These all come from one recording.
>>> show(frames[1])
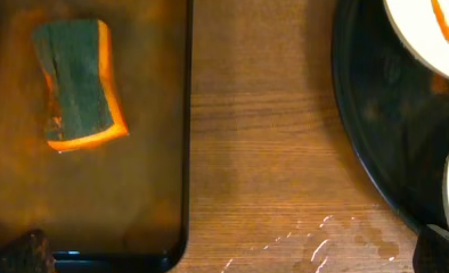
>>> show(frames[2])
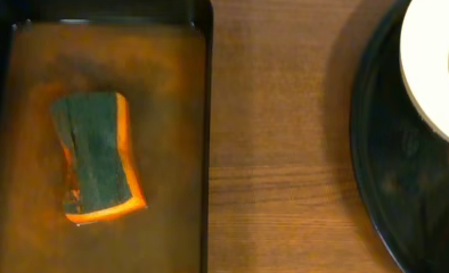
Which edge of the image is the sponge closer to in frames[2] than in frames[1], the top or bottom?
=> Bottom
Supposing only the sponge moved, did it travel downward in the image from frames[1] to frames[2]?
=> Yes
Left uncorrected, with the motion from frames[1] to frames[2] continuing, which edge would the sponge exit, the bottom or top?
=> Bottom
